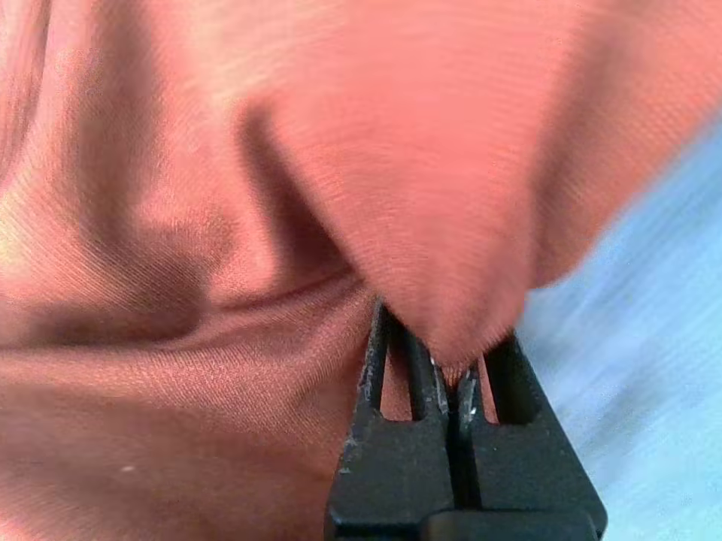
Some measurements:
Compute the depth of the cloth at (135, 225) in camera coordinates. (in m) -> Depth: 0.118 meters.
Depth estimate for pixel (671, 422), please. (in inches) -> It's 4.7 inches away.
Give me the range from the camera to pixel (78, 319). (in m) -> Looks like 0.127 meters.
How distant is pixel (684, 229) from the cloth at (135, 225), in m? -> Close to 0.127 meters.
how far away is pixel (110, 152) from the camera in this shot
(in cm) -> Approximately 11.5 centimeters.
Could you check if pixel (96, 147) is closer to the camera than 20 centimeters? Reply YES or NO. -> YES
